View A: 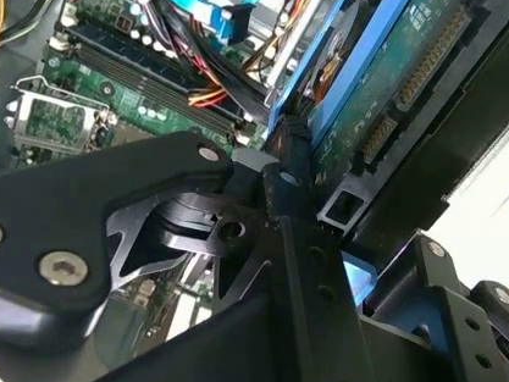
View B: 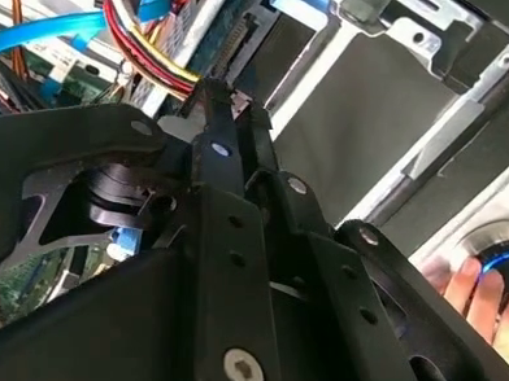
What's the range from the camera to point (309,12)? Maybe 144mm.
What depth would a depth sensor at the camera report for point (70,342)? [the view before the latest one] It's about 67mm away.
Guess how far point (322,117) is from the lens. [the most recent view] About 281mm.
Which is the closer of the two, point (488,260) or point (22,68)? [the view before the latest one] Looks like point (22,68).
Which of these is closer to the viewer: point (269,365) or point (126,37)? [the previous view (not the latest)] Point (269,365).
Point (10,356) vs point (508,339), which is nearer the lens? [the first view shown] I'd say point (10,356).
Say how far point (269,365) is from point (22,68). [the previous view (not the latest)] My estimate is 383mm.
